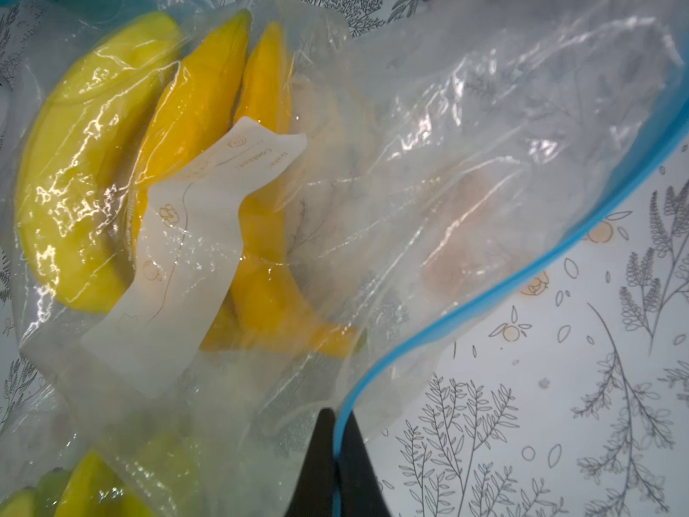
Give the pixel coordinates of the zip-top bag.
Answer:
(472,147)

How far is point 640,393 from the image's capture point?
0.142 meters

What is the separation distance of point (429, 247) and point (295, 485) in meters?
0.131

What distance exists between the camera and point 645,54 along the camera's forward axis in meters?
0.151

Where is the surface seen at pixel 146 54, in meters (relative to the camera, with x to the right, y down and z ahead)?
(-0.098, -0.094, 0.138)

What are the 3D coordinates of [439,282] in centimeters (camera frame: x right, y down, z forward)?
(5.3, 1.3, 16.7)

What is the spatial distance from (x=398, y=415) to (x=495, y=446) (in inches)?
1.95

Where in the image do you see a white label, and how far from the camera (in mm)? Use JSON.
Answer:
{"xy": [182, 250], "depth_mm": 127}

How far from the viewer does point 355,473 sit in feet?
0.221

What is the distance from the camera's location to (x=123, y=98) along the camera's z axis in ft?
0.446

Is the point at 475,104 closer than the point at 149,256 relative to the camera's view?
No

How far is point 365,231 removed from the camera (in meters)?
0.174

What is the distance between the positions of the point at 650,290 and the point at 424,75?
0.508ft

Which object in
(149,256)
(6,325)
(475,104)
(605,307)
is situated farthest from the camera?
(6,325)

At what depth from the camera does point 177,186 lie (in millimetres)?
126

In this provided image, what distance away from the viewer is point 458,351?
0.163 metres

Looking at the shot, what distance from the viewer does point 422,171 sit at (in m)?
0.172

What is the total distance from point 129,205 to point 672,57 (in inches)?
10.78

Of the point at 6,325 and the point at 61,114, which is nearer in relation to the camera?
the point at 61,114
